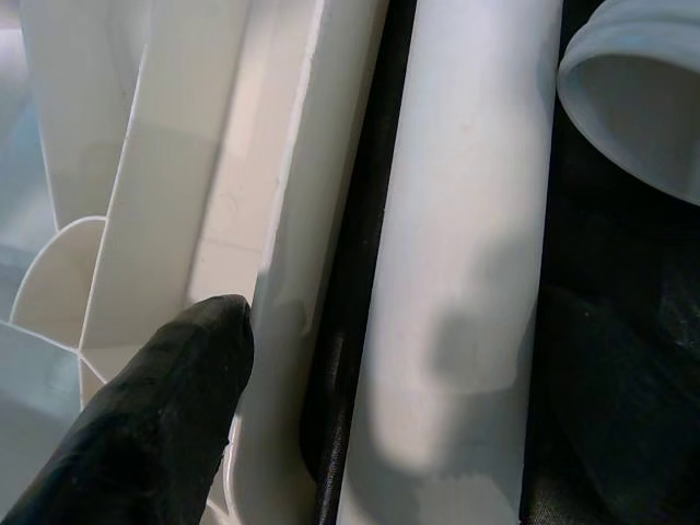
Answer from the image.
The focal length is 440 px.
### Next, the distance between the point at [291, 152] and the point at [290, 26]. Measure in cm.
10.4

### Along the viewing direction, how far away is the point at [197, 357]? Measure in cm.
7.2

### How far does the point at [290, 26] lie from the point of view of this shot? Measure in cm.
17.7

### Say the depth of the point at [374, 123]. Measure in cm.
12.9

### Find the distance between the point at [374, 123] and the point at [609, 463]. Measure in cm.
9.9

